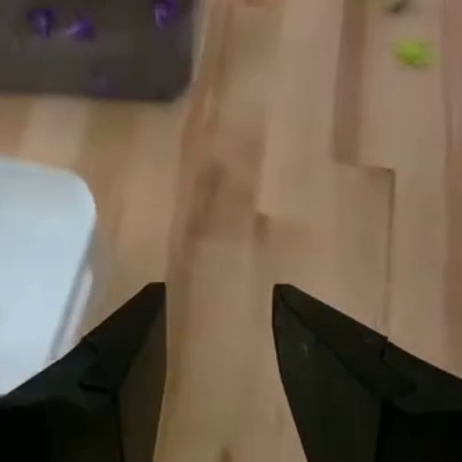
To be aimed dead at the grey bin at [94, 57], I should move in my camera view up.
For the fingertips to be even with the grey bin, the arm must advance 21.6 centimeters.
Measured left/right from the fingertips, the grey bin sits 6.7 centimeters left.
